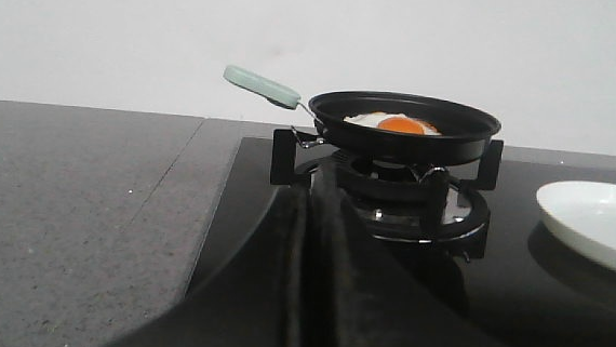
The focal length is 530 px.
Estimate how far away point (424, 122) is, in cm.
52.7
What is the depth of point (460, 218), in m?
0.446
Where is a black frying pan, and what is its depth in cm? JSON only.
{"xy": [412, 147], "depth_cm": 38.8}
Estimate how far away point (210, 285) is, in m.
0.077
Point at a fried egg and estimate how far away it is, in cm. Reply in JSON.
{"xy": [404, 122], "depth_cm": 45.7}
